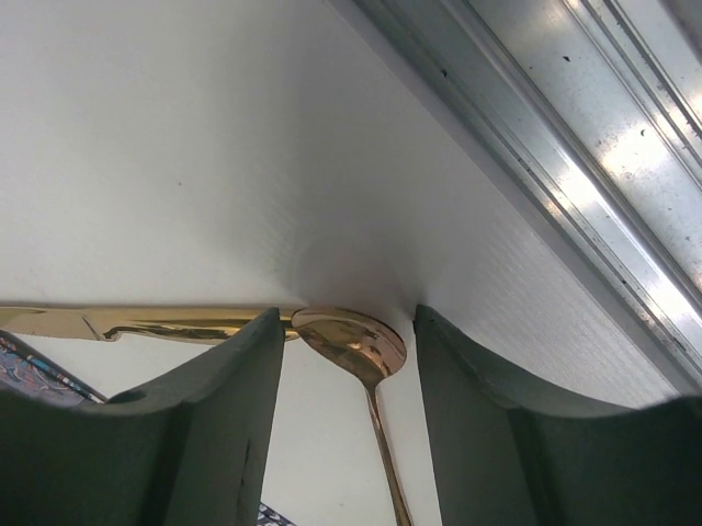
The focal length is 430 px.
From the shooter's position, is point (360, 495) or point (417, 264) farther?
point (360, 495)

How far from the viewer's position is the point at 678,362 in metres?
0.15

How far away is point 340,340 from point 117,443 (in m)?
0.11

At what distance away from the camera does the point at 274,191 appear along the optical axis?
0.457ft

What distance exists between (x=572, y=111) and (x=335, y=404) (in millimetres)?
147

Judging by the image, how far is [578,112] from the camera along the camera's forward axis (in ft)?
0.40

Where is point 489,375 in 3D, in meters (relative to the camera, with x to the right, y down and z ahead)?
(0.029, 0.022, 0.089)

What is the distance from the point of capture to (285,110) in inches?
4.83

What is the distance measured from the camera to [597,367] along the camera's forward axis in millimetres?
147

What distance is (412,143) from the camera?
0.391 ft

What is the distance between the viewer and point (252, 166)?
0.446ft

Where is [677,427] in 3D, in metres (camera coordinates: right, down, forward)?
(0.027, 0.013, 0.035)

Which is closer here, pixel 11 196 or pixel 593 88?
pixel 593 88

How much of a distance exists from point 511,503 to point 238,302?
12.9 centimetres

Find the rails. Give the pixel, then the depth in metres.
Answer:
[570,143], 0.126 metres

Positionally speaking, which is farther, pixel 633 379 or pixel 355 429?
pixel 355 429

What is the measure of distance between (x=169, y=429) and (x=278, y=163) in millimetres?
93

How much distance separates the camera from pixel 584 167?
0.422 ft
